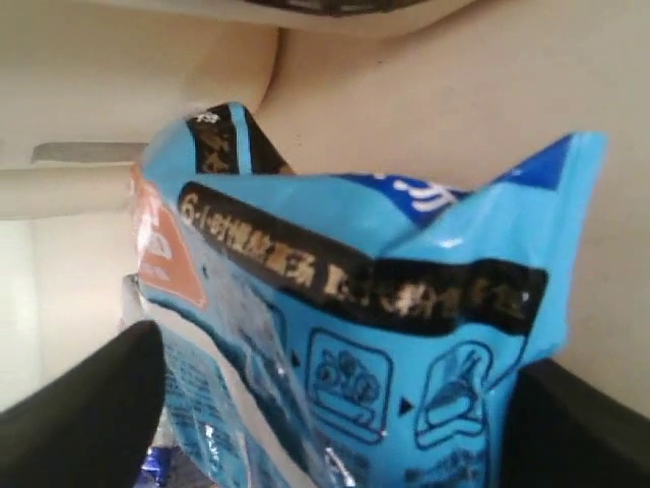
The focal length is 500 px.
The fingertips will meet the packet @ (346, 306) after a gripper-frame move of 0.4 centimeters right, 3.3 centimeters up and 3.5 centimeters back.
